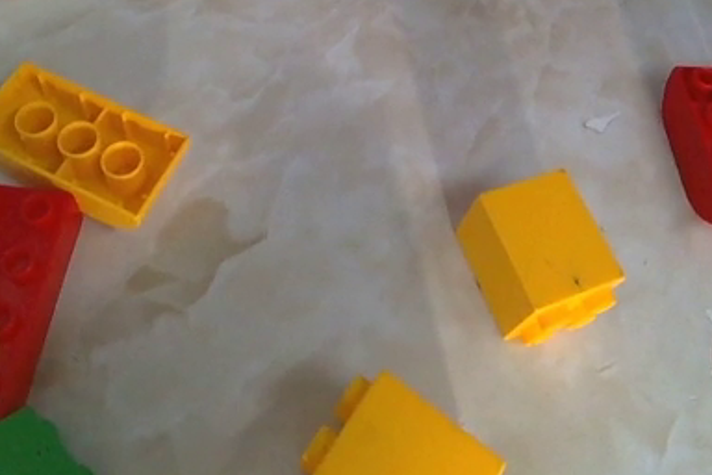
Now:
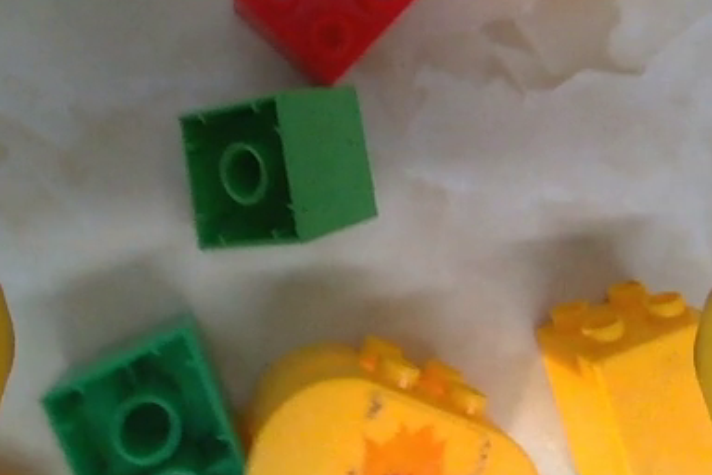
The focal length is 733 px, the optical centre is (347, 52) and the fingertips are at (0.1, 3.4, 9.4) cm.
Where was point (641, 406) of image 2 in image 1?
out of view
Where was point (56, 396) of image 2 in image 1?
out of view
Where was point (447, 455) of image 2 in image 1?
out of view
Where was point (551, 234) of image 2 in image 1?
[270, 401]
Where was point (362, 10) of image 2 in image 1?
[0, 342]
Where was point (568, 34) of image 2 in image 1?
[193, 246]
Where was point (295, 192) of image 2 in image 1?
out of view
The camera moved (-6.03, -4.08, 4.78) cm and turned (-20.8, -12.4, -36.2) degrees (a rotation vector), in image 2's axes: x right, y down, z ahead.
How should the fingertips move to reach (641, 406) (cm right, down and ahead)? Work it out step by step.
In image 1: out of view, so can't triangulate
Estimated depth ≈ 15.4 cm
Right of the camera = (x - centre x) · depth / focal length = (641 - 347) · 15.4 / 733 = 6.2 cm
Down from the camera = (y - centre y) · depth / focal length = (406 - 52) · 15.4 / 733 = 7.4 cm
From the fingertips = (right, down, depth) - fingertips = (6.2, 7.4, 15.4) - (0.1, 3.4, 9.4) = (6.1, 4.0, 6.0) cm
Would the fingertips close on that exact spot? no
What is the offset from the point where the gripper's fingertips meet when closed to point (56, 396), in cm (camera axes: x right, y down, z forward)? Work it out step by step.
In image 1: out of view, so can't triangulate
Estimated depth ≈ 14.4 cm
Right of the camera = (x - centre x) · depth / focal length = (56 - 347) · 14.4 / 733 = -5.7 cm
Down from the camera = (y - centre y) · depth / focal length = (396 - 52) · 14.4 / 733 = 6.8 cm
From the fingertips = (right, down, depth) - fingertips = (-5.7, 6.8, 14.4) - (0.1, 3.4, 9.4) = (-5.8, 3.4, 5.0) cm
Would the fingertips close on that exact spot? no
